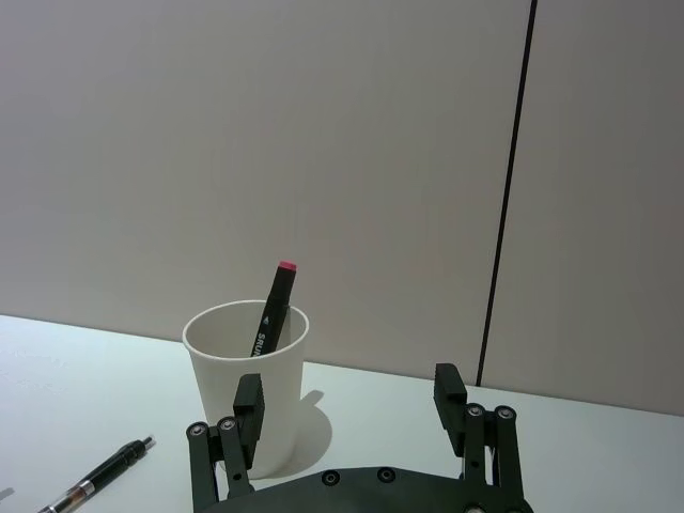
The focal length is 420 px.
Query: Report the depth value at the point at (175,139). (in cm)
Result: 41.2 centimeters
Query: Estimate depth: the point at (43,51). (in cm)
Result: 40.9 centimeters
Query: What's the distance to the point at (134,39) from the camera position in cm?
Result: 38.3 centimeters
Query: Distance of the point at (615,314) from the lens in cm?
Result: 37.0 centimeters
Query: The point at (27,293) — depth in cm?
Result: 54.0 centimeters
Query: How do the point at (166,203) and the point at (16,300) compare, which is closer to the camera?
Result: The point at (166,203)
